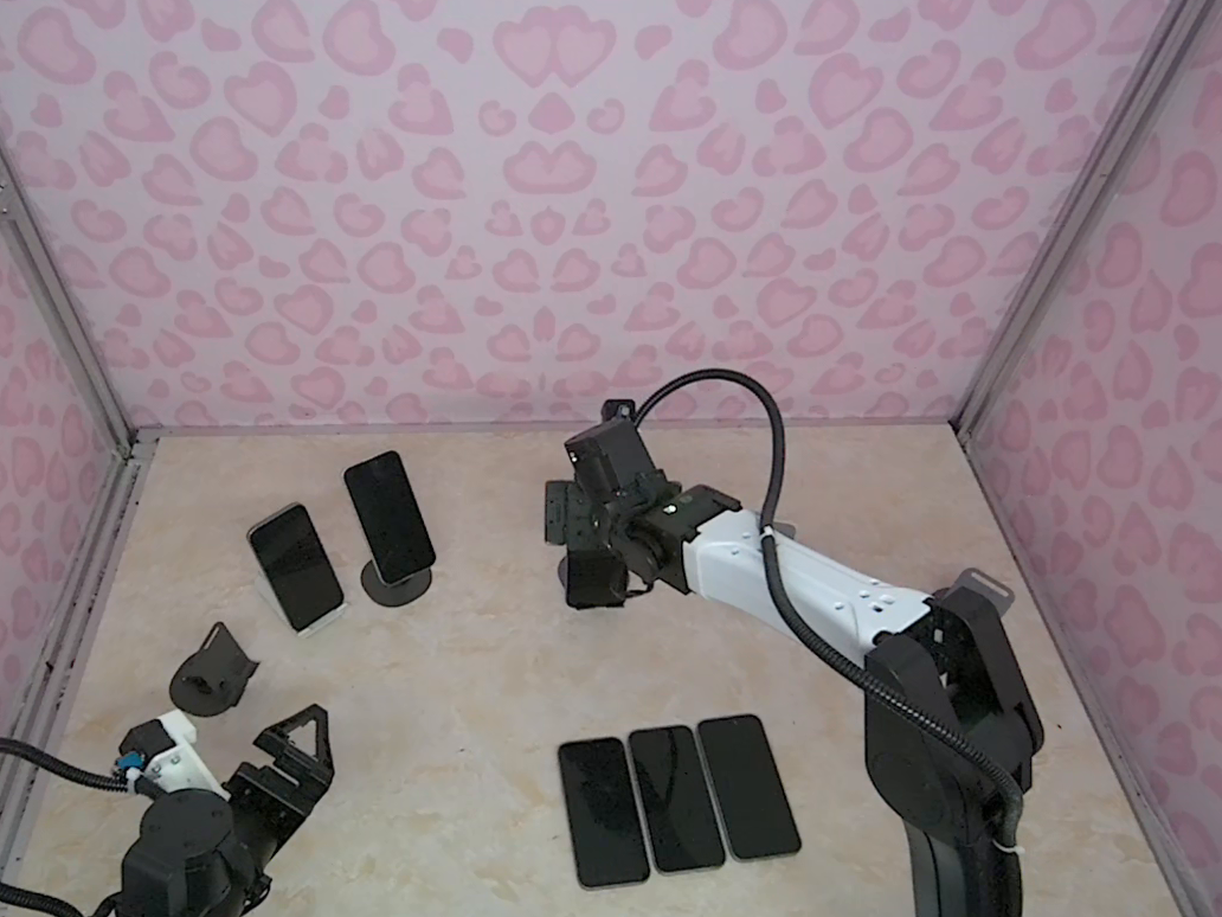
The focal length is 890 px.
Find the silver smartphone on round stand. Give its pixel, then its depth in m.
(391, 520), 0.987 m
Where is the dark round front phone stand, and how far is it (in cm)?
(212, 681), 92.2 cm
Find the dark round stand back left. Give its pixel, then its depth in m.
(391, 592), 1.050 m
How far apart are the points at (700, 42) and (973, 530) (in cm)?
68.5
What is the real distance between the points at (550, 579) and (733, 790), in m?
0.317
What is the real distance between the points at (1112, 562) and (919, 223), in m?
0.447
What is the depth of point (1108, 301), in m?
1.005
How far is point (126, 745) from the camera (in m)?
0.681
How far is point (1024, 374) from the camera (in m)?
1.155
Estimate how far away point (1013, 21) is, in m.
0.868
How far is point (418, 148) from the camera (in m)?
0.963
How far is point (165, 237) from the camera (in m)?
1.030
